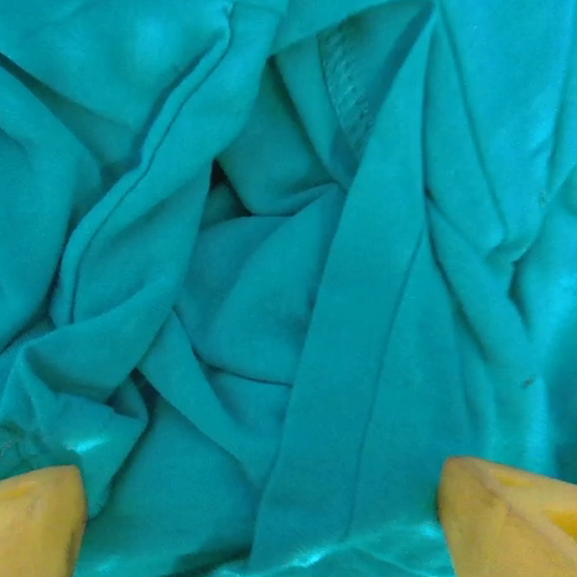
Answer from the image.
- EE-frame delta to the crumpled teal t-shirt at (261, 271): 0.0cm to the right / 3.6cm up / 2.0cm forward
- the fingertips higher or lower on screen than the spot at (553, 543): higher
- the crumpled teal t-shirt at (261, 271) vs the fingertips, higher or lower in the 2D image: higher
